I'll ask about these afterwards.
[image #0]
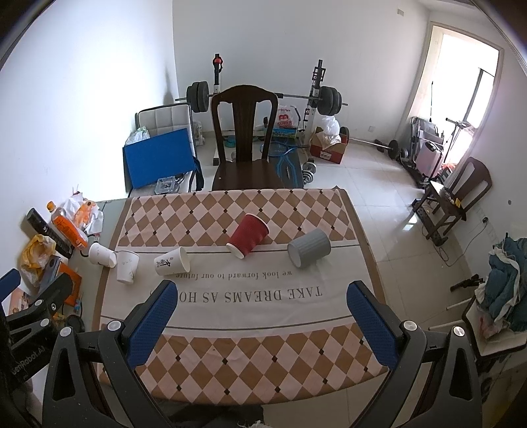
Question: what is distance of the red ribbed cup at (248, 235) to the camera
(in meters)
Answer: 0.55

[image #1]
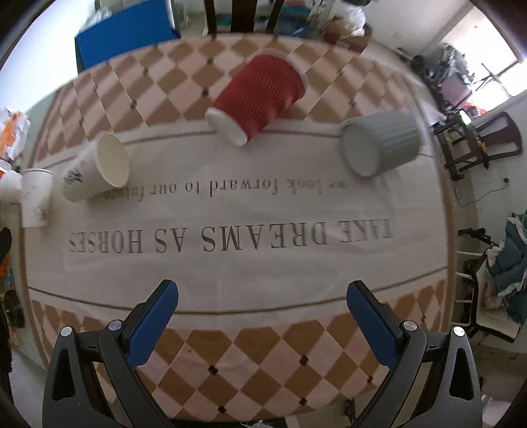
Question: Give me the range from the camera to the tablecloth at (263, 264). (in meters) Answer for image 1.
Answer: 0.23

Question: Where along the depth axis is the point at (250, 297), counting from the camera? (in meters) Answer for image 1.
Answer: 0.23

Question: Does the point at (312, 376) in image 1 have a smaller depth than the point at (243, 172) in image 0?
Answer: yes

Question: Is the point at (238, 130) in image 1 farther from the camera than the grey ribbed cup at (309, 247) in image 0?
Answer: no

